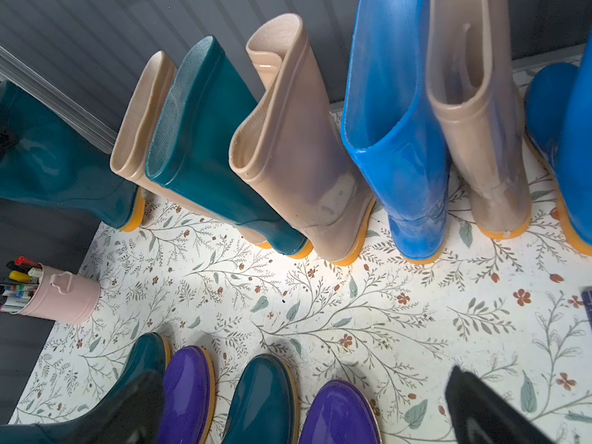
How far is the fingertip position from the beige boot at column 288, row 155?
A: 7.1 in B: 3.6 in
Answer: A: 7.1 in
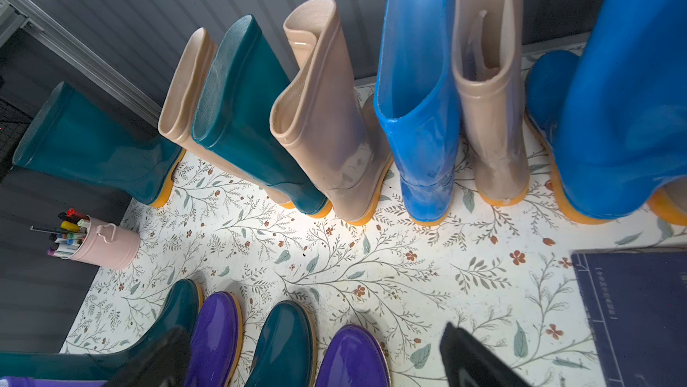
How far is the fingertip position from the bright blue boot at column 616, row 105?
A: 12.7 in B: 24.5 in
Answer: A: 12.7 in
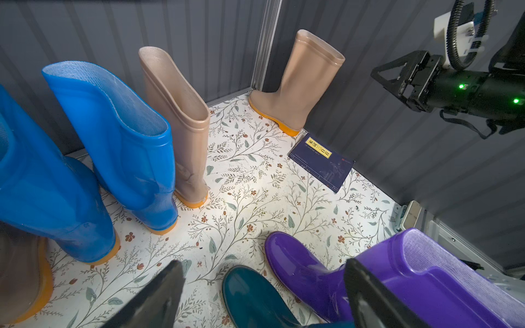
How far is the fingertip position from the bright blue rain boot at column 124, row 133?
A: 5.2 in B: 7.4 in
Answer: B: 7.4 in
